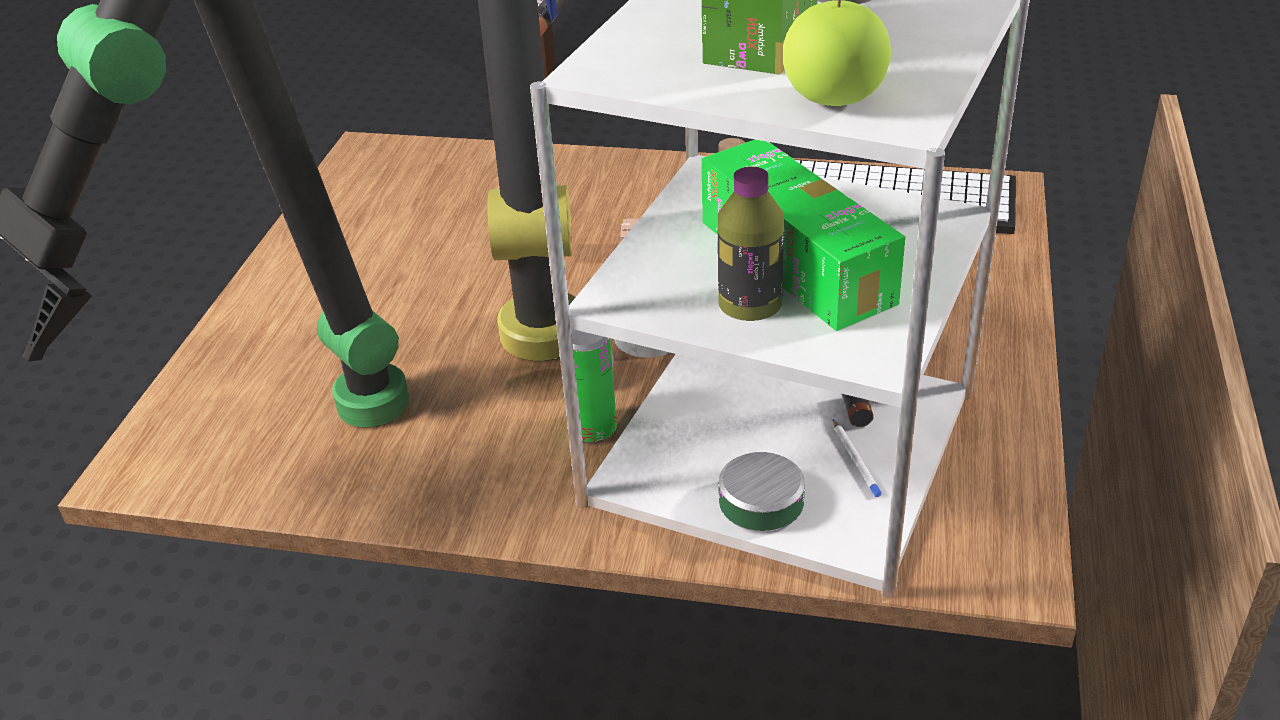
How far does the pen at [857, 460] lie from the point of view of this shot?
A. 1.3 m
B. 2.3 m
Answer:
A
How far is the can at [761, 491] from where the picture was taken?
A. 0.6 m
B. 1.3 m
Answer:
B
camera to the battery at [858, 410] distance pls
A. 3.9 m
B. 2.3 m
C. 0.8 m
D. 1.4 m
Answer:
D
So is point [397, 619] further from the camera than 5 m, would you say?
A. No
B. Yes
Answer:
A
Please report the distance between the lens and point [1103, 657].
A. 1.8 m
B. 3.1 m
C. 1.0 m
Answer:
A
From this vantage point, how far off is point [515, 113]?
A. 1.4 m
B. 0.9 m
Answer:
A
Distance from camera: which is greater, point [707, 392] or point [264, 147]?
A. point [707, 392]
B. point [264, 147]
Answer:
A
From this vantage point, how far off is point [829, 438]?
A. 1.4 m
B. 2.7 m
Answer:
A
